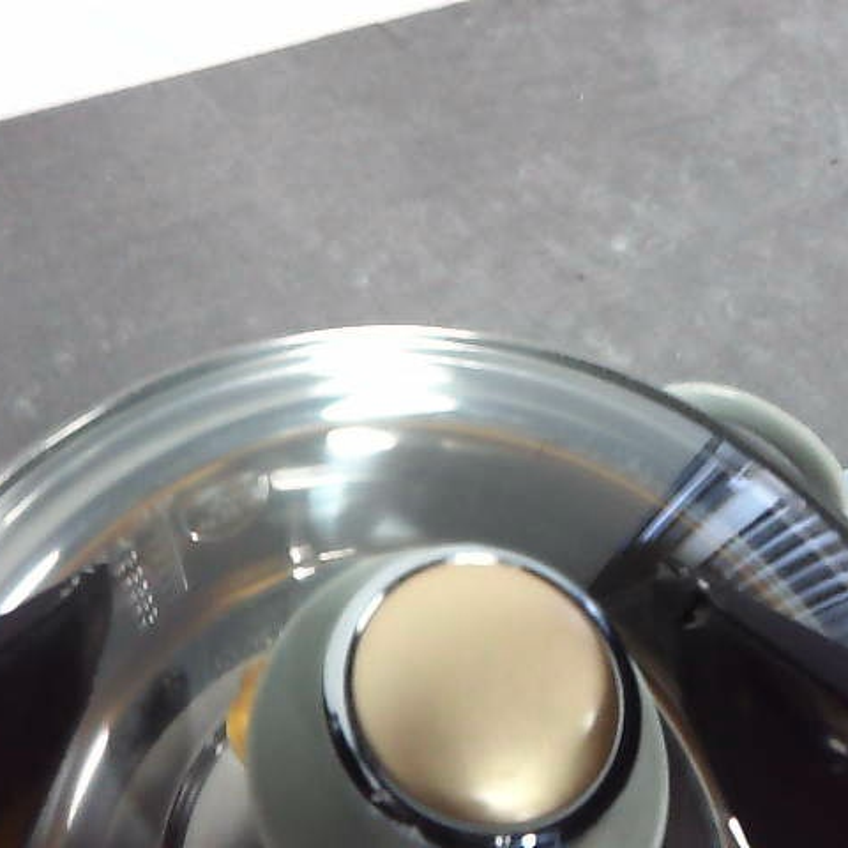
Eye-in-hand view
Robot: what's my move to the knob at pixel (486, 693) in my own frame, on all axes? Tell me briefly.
Head 0.015 metres to the right, 0.007 metres down and 0.018 metres back.
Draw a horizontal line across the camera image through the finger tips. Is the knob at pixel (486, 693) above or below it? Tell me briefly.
In the camera image, the knob at pixel (486, 693) is below the finger tips.
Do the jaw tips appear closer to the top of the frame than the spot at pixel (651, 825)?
Yes.
